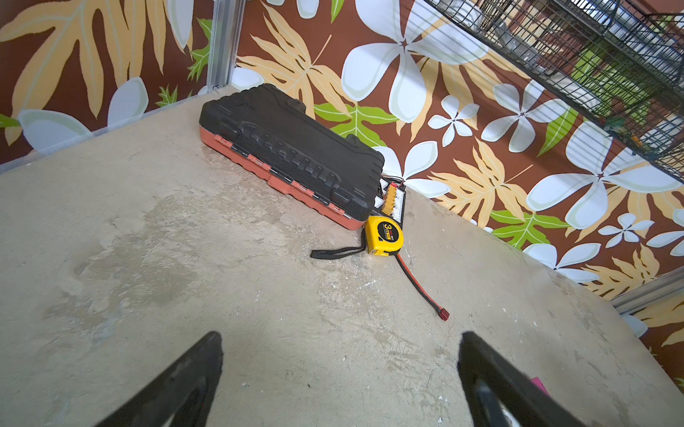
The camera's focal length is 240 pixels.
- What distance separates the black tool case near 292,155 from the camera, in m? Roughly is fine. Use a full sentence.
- From the viewpoint of this photo, the black tool case near 292,155 is 0.32 m away.
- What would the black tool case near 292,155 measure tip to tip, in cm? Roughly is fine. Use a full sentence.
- End to end, the black tool case near 292,155 spans about 25 cm.
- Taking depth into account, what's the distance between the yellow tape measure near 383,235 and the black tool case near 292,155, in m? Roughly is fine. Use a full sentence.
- From the yellow tape measure near 383,235 to the black tool case near 292,155 it is 0.17 m.
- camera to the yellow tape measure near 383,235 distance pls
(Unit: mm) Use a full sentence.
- The distance between the lens and the yellow tape measure near 383,235 is 352 mm.
